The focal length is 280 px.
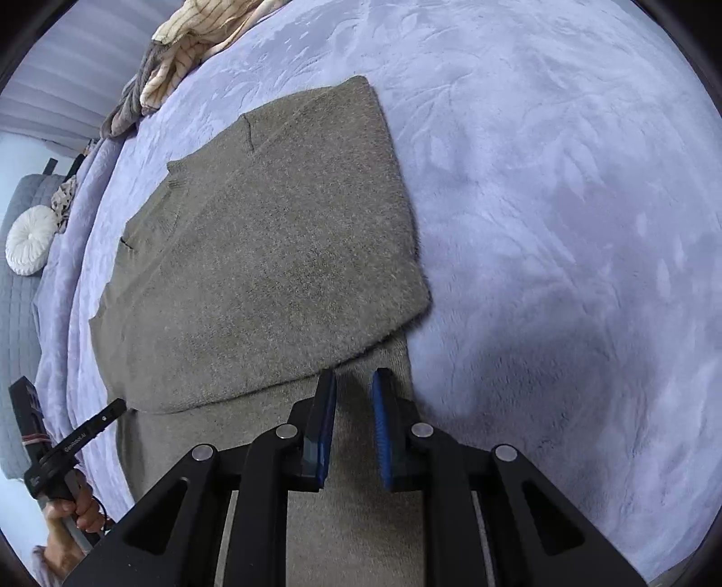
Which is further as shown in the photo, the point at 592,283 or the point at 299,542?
the point at 299,542

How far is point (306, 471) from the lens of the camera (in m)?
0.07

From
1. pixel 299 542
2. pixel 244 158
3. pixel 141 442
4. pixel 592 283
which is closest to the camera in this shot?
pixel 592 283

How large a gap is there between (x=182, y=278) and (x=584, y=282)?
0.23 metres

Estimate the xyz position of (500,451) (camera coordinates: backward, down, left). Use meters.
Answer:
(-0.065, 0.041, -0.042)

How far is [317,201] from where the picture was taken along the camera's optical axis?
131 millimetres

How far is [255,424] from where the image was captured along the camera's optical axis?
0.439 feet

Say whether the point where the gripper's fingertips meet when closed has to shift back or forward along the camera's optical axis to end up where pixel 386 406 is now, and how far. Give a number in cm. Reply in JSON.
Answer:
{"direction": "back", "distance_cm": 4.1}

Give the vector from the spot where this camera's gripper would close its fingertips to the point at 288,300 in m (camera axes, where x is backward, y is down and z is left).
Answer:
(0.000, -0.041, 0.033)

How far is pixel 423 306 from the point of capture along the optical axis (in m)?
0.11

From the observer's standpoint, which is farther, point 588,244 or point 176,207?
point 176,207

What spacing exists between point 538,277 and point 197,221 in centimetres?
21.2

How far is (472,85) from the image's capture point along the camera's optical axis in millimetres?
104

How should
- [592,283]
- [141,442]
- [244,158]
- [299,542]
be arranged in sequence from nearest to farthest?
[592,283]
[299,542]
[244,158]
[141,442]

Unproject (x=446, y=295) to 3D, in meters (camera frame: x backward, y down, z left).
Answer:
(-0.109, -0.006, -0.037)

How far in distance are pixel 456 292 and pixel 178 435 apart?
21.1 cm

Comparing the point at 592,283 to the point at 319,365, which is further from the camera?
the point at 319,365

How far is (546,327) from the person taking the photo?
8.8 cm

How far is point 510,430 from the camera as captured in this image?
90mm

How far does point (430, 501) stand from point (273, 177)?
16.7 centimetres

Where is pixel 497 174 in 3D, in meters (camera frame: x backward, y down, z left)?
(-0.100, -0.059, -0.062)

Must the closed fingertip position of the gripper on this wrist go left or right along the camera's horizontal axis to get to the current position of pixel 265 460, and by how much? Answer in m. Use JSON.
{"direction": "left", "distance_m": 0.026}

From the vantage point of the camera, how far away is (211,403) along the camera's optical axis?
0.15 m

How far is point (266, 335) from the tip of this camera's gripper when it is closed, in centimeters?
5.2

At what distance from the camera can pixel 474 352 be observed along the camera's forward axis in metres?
0.10

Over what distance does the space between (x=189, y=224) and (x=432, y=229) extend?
0.18 m

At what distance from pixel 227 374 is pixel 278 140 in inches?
5.72
